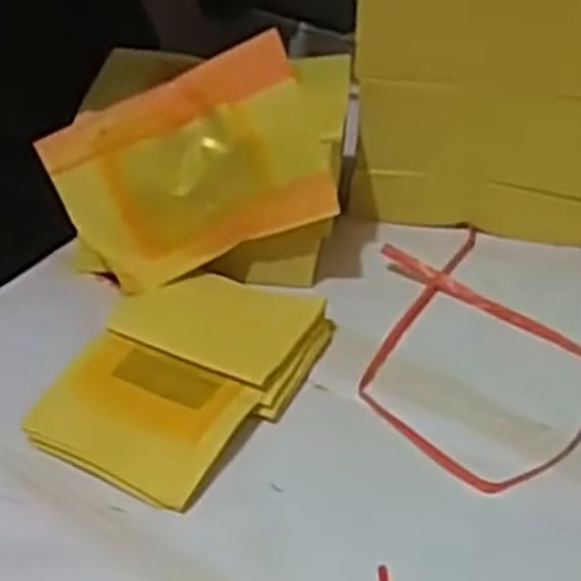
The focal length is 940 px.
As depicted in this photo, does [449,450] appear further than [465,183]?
No

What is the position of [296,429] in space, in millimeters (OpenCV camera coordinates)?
(5, 114, 765)

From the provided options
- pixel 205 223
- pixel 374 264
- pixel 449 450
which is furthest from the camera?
pixel 374 264

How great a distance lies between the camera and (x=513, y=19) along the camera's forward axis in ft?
2.79

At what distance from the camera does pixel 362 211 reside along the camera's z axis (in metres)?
0.99

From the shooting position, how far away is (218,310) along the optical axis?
84.8 cm

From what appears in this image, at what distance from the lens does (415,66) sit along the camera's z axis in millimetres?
896

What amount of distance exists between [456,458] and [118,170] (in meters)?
0.39

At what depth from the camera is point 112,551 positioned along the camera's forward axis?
2.196 feet

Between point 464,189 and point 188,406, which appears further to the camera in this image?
point 464,189

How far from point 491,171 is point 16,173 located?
0.49 meters

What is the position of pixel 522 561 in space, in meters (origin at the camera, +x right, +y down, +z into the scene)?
(0.159, 0.187, 0.638)

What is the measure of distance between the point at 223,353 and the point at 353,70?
0.962 feet

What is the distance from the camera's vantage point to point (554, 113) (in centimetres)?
88.8

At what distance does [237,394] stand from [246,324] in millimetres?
85

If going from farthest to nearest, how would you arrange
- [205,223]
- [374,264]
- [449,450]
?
[374,264]
[205,223]
[449,450]

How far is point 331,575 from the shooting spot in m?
0.65

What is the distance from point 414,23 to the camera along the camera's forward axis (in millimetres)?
871

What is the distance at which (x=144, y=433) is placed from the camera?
742mm

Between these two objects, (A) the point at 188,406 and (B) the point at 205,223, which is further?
(B) the point at 205,223

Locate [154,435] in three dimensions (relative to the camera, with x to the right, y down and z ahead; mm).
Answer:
(-109, 116, 740)

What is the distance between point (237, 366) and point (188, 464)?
0.10 m

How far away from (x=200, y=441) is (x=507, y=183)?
0.41 meters
